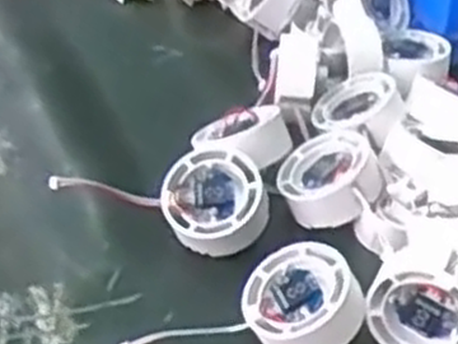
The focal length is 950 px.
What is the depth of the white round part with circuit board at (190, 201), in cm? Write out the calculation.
Edges: (52, 190), (244, 154)
Physical size ~ 10.8 cm
Size in the image = sqrt((244 - 52)**2 + (190 - 154)**2) = 195 px
Distance from the camera = focal length * physical size / size in the image = 950 * 10.8 / 195 = 52.6 cm
